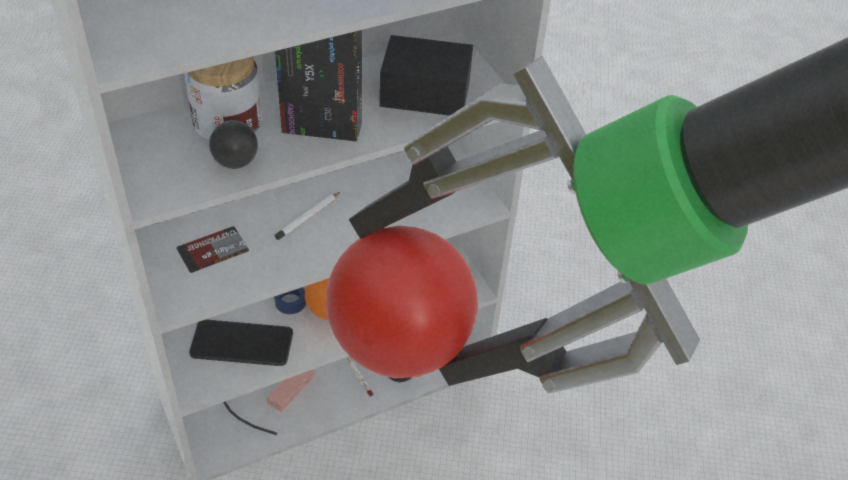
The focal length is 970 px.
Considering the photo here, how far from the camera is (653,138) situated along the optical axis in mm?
294

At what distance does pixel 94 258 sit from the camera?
182.8 centimetres

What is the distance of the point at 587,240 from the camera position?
1.92 meters

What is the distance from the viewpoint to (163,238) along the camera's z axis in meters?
1.33

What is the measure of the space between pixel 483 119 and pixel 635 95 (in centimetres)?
199.1

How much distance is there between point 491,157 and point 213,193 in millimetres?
833

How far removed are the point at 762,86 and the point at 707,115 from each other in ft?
0.06

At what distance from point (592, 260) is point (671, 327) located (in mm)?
1569

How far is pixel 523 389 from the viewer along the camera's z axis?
1667 millimetres

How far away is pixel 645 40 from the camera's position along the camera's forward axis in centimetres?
239.4

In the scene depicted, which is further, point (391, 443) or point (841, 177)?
point (391, 443)

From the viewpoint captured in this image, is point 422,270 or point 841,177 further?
point 422,270

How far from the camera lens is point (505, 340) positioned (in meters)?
0.37

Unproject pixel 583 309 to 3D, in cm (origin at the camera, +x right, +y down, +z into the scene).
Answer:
(5.8, 2.5, 35.0)

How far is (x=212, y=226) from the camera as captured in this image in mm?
1352

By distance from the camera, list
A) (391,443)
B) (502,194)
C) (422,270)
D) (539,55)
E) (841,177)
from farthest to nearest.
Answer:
(391,443), (502,194), (539,55), (422,270), (841,177)

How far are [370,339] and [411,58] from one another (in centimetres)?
90.0

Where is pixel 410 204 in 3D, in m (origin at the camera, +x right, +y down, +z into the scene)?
(-0.005, -0.013, 0.361)

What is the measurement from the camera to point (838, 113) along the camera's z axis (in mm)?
265

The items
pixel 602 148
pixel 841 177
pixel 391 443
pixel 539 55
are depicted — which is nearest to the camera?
pixel 841 177

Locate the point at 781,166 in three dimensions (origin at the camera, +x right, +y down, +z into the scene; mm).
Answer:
(103, -21, 277)

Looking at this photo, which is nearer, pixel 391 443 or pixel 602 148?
pixel 602 148

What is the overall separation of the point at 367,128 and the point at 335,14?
0.658ft
